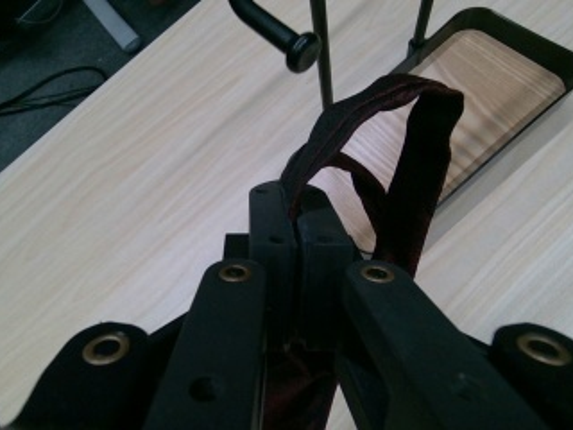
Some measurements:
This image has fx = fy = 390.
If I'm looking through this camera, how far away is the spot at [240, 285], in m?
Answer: That's 0.072 m.
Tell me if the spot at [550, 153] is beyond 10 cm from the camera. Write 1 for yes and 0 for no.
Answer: 1
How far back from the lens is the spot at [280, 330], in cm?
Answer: It's about 8.7 cm away.
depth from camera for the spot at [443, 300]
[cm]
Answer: The depth is 26.9 cm.
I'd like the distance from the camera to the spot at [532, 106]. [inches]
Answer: Roughly 11.6 in from the viewpoint.
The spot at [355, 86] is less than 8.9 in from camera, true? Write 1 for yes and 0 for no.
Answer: 0
